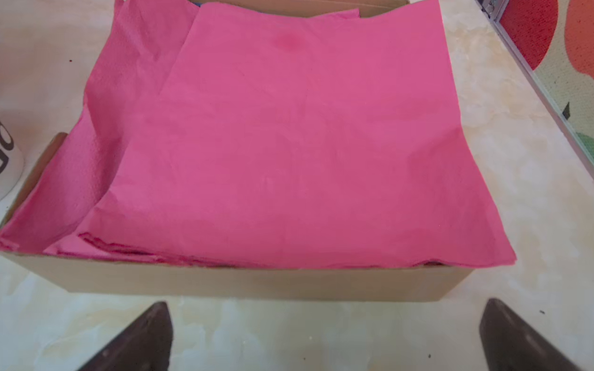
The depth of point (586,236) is 19.8 cm.
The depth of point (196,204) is 17.1 cm.
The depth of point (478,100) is 25.7 cm.
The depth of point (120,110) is 19.9 cm.
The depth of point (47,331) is 18.4 cm.
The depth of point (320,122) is 19.9 cm.
